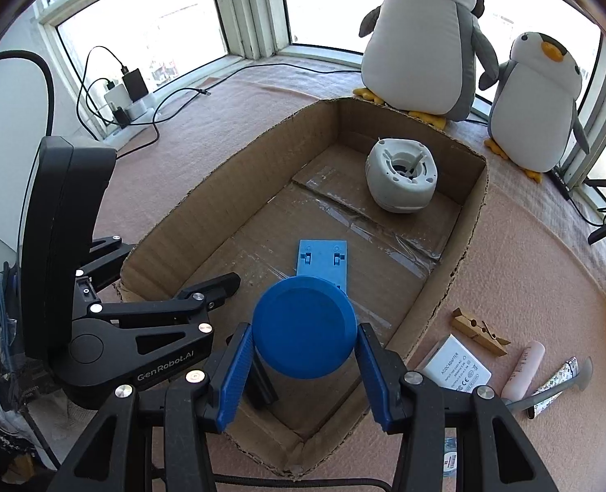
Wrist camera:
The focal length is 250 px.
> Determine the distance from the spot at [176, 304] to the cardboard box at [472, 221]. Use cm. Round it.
19 centimetres
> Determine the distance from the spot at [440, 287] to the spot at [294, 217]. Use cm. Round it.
14 centimetres
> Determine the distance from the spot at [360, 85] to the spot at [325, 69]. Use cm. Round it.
11 centimetres
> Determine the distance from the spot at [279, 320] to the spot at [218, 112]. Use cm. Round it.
38 centimetres
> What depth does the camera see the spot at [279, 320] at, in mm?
109 millimetres
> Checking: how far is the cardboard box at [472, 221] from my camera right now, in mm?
138 millimetres
